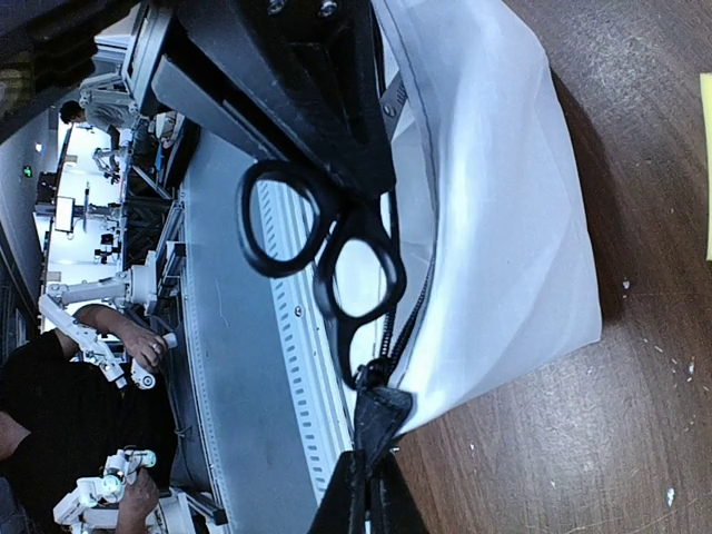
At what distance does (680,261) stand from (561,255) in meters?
0.077

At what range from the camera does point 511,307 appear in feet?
0.294

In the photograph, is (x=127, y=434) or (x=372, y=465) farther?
(x=127, y=434)

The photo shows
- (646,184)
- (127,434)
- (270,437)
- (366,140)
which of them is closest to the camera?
(366,140)

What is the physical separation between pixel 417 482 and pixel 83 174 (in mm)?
3996

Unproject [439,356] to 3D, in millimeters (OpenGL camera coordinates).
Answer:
(17, -20, -81)

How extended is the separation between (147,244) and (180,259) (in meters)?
2.911

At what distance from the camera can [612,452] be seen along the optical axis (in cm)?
13.7

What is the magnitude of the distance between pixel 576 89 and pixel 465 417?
0.634 ft

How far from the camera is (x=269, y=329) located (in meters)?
0.402

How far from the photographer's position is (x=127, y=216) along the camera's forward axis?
9.987 ft

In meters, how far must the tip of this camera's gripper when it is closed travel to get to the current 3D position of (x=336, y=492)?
0.024

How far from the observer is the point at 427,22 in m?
0.099

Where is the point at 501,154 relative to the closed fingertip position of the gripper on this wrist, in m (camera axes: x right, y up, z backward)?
(0.035, 0.084, -0.001)

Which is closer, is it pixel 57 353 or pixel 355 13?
pixel 355 13

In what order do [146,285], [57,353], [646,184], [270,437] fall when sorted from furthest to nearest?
1. [146,285]
2. [57,353]
3. [270,437]
4. [646,184]

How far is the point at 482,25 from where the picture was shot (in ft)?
0.345

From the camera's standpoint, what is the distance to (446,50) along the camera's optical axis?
9.8 centimetres

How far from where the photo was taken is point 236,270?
488 mm

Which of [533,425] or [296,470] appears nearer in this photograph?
[533,425]

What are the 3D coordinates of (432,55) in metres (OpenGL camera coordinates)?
(0.020, 0.061, -0.097)

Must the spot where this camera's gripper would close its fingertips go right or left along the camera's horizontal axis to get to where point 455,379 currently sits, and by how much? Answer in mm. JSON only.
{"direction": "right", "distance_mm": 19}

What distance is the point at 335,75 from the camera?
0.364 ft

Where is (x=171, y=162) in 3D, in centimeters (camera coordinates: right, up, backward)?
(-43.2, 23.1, -76.6)

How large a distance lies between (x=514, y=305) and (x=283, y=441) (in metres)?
0.363

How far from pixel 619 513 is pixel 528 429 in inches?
2.73

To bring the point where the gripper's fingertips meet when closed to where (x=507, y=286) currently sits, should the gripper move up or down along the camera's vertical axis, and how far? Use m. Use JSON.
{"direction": "up", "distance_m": 0.049}
